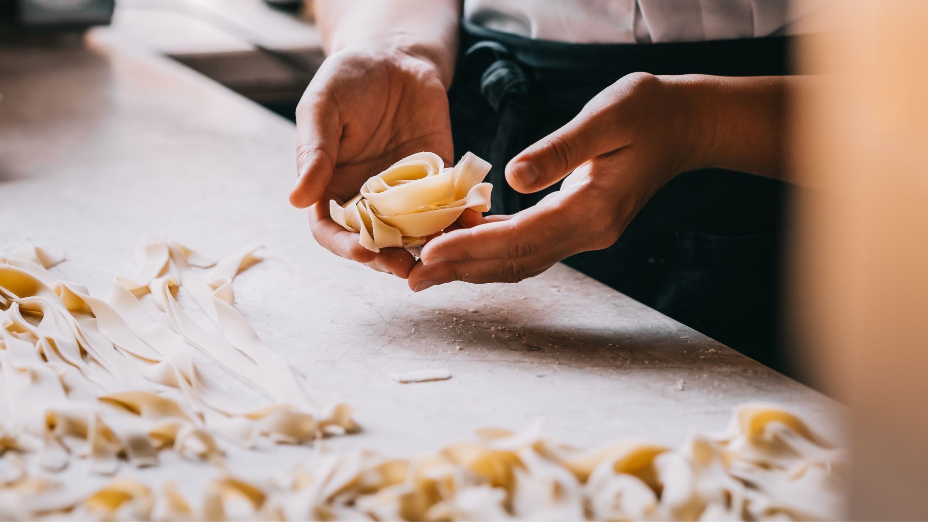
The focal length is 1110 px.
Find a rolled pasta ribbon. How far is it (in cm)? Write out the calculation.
Location: (414, 201)
Opposite edges: (341, 225), (488, 171)
Size in the image = √((488 − 341)² + (225 − 171)²) = 157 px
True size ≈ 8.5 cm
Distance = focal length × true size / size in the image = 1110 × 8.5 / 157 = 60.1 cm
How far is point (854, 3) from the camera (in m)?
0.305
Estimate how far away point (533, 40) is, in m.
0.700
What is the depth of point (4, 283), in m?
0.596
